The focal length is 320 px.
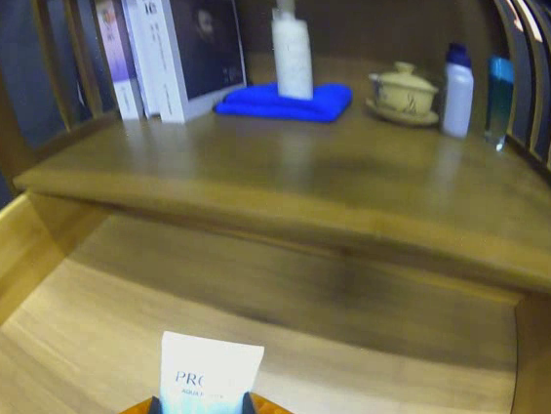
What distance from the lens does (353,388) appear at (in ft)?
0.643

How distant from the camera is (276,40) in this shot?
340 millimetres

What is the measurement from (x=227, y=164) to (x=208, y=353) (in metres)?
0.166

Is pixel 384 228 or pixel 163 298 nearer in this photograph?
pixel 384 228

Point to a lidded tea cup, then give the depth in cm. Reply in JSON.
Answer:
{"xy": [405, 93], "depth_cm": 30.9}

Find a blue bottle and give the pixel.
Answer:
(498,98)

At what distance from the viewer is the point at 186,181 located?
22.5cm

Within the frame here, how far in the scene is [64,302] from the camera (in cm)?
25.0

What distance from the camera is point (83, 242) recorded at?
1.101 feet

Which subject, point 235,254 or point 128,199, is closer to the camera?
point 128,199

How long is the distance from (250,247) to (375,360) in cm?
18.8

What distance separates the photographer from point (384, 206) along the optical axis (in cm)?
19.6

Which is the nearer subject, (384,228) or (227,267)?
(384,228)

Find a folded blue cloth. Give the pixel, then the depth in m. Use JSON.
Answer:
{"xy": [287, 103], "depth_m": 0.362}

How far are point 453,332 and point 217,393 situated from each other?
0.772 feet

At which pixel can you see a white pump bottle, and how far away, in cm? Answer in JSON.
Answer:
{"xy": [292, 44], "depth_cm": 33.4}

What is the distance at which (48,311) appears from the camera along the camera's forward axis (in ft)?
0.776

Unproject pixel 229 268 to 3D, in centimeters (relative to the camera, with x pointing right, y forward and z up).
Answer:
(-4.5, 31.3, -7.0)

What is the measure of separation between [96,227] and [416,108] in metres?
0.415

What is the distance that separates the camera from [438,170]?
0.260 m

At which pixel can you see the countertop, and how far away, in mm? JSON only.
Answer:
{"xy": [306, 186], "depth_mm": 216}

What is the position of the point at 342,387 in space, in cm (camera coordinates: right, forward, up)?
(5.8, 19.7, -14.5)
